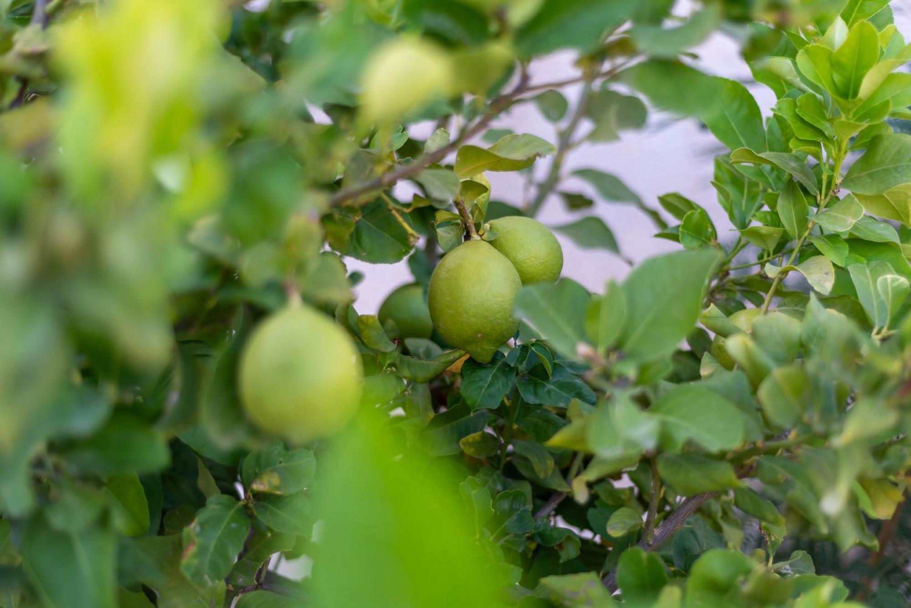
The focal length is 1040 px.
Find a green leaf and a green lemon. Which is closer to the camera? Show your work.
Green leaf: pixel (657, 305), depth ≈ 57.3 cm
Green lemon: pixel (299, 375), depth ≈ 46.8 cm
Compare the depths: 46.8 < 57.3
Answer: green lemon
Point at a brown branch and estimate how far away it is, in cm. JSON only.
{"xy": [434, 154], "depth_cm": 57.2}
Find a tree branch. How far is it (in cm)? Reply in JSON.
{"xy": [665, 530], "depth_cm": 72.0}
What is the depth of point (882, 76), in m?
0.76
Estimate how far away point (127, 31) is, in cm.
40.5
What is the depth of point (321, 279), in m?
0.52
